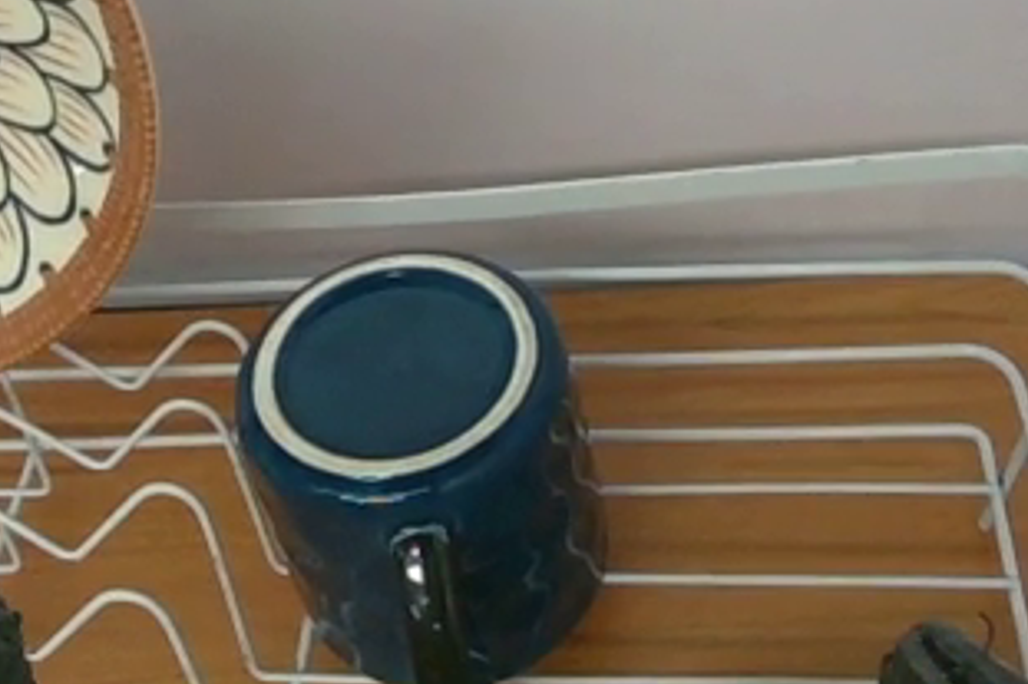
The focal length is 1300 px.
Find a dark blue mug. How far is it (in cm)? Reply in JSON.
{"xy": [414, 431], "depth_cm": 30.2}
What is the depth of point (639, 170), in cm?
44.0
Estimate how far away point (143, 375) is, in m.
0.479
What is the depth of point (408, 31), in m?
0.410
